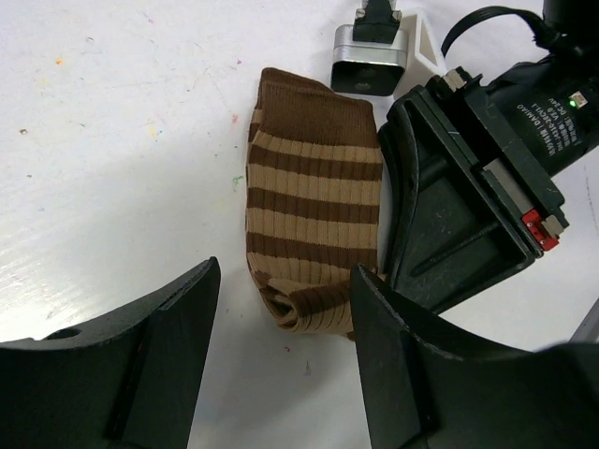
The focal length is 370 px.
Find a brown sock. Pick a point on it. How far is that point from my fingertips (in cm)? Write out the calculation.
Where the fingertips would meet: pixel (283, 270), depth ≈ 14.9 cm
Brown sock: pixel (314, 159), depth ≈ 21.4 cm
Forward = object depth − fingertip depth = 21.4 − 14.9 = 6.5 cm
Right of the fingertips ≈ 1.6 cm
Down from the fingertips ≈ -5.7 cm
Total distance = √(forward² + right² + down²) = √(6.5² + 1.6² + (-5.7)²) = 8.8 cm
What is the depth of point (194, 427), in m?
0.16
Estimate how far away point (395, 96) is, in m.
0.23
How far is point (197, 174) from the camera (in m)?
0.20
